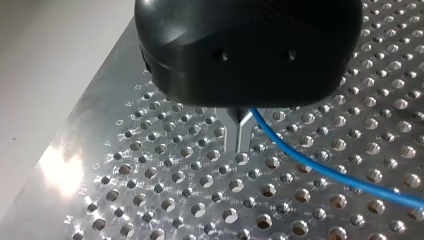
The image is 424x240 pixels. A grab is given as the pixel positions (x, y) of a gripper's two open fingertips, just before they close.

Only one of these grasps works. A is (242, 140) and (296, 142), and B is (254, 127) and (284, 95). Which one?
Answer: A

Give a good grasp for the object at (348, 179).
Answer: [[238, 156], [394, 150]]

